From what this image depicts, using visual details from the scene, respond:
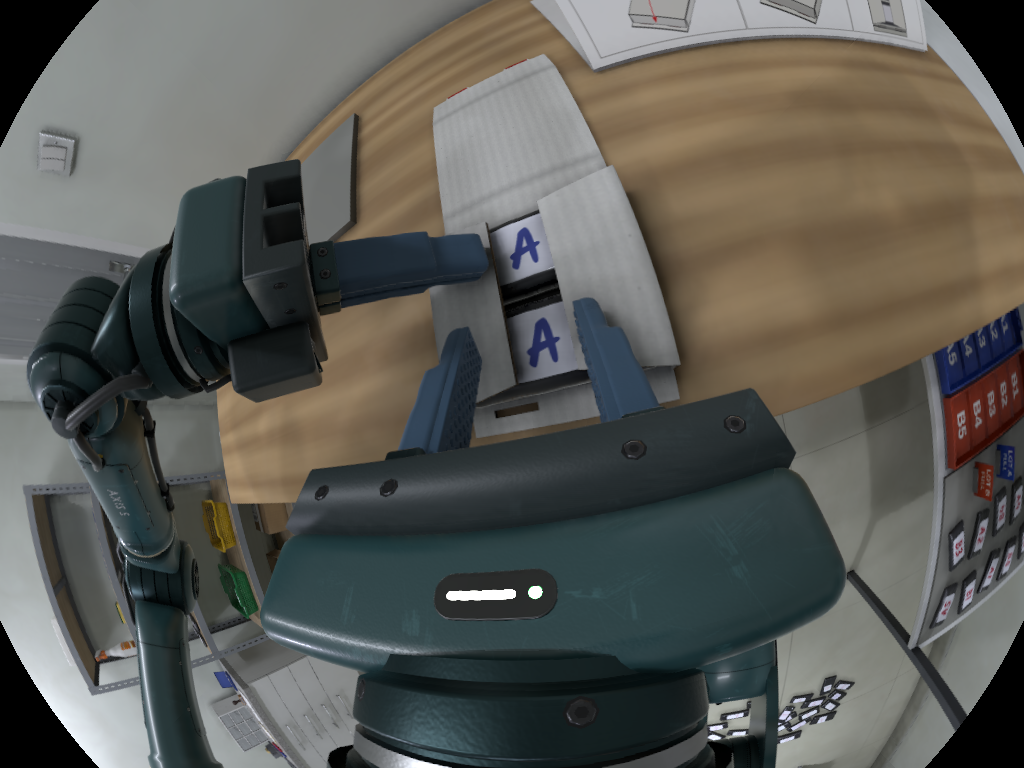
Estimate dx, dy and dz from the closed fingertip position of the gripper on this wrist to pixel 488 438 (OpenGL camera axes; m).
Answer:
(-0.020, -0.056, -0.053)

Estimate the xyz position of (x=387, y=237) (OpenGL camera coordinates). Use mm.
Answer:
(-56, 66, -136)

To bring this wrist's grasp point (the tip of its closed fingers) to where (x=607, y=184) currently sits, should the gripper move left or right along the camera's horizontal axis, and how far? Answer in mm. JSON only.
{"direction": "right", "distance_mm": 43}

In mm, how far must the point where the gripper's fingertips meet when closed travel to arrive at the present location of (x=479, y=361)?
25

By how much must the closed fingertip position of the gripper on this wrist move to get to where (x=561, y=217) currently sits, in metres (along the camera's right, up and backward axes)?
(0.020, 0.062, -0.008)

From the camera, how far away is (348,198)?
0.270 m

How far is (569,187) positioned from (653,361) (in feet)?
0.330

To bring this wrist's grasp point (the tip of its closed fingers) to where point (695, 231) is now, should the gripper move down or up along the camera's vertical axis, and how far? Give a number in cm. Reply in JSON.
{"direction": "up", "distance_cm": 6.0}

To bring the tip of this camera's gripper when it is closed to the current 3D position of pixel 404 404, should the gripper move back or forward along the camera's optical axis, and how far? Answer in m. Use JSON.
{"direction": "forward", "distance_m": 0.083}

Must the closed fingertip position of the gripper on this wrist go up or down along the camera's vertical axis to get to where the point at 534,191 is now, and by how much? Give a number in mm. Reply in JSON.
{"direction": "up", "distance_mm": 99}

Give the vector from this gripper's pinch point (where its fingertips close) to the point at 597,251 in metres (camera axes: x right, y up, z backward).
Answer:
(0.035, 0.040, 0.000)

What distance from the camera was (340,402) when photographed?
0.878 ft

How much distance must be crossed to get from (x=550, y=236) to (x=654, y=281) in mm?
57

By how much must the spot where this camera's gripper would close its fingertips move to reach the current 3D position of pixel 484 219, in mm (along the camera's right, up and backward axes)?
(-24, 86, -57)

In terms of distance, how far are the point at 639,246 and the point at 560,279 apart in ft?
0.137

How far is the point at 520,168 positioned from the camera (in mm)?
198

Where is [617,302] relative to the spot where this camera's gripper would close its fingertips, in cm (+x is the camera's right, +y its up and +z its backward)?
(4.2, 1.4, 0.4)

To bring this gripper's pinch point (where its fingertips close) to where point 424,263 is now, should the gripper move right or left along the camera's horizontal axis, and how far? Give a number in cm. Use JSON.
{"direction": "left", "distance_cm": 4.5}

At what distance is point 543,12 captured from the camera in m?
0.194

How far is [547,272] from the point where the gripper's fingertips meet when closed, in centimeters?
4.2
